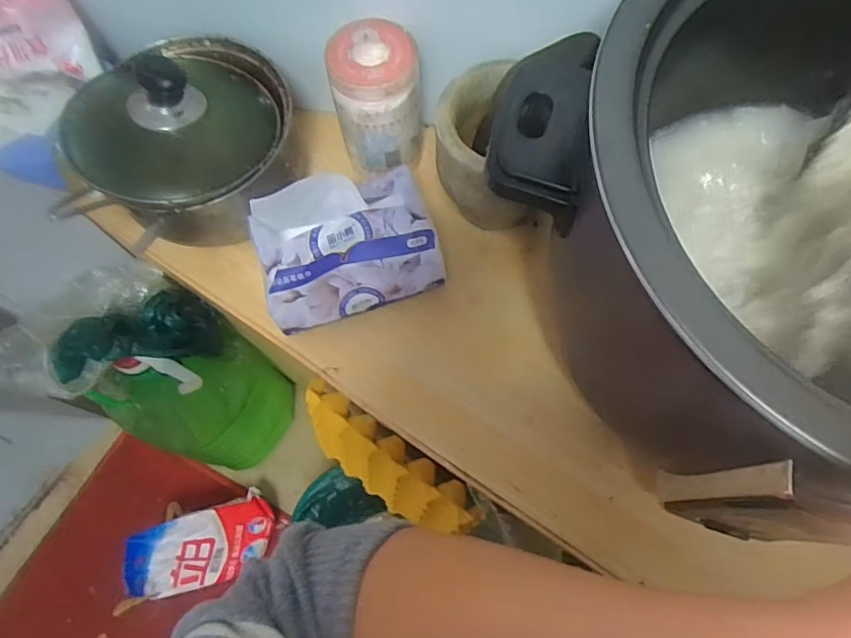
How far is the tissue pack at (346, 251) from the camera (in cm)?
46.9
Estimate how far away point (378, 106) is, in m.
0.450
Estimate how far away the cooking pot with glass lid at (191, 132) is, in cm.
47.3
